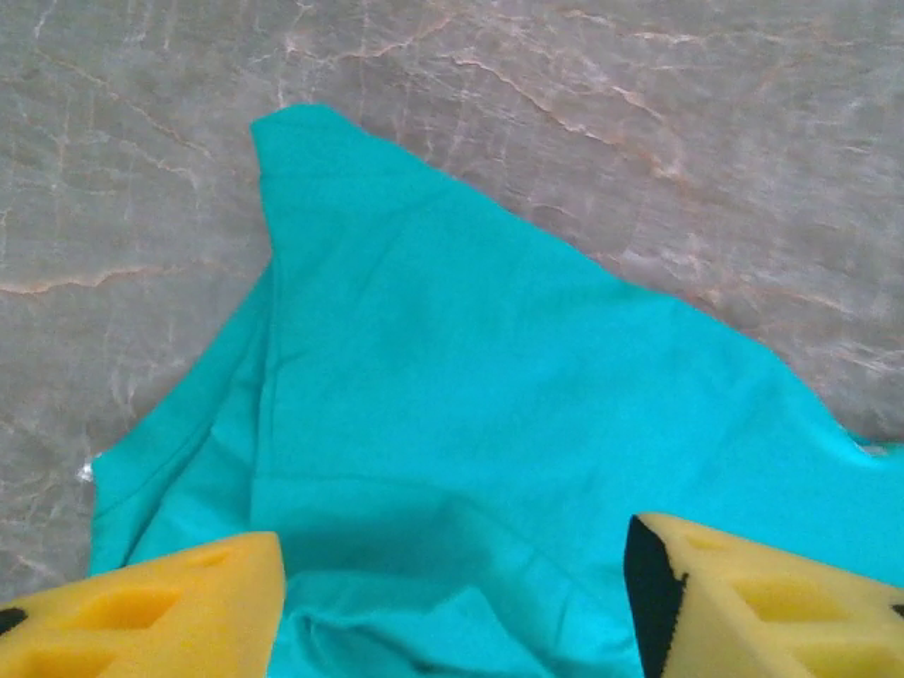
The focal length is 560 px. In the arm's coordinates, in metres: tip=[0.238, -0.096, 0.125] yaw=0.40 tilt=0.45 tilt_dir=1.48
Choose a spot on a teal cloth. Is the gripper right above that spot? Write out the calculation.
Teal cloth: pixel (434, 399)
Spot straight below the gripper: (388, 421)
Gap right in the image ≈ 0.017 m
Gap up in the image ≈ 0.007 m
Image right, in the arm's axes = (cos(yaw), sin(yaw)) = (cos(0.40), sin(0.40)) = (0.921, 0.389)
Image up, in the arm's axes = (-sin(yaw), cos(yaw)) = (-0.389, 0.921)
Move = gap right × image right + gap up × image up = 0.017 × (0.921, 0.389) + 0.007 × (-0.389, 0.921) = (0.013, 0.013) m
Goal = tip + move = (0.238, -0.096) + (0.013, 0.013) = (0.251, -0.083) m
Length of the move = √(0.013² + 0.013²) = 0.018 m
Lined up (within 0.02 m)? 0.018 < 0.02, so yes
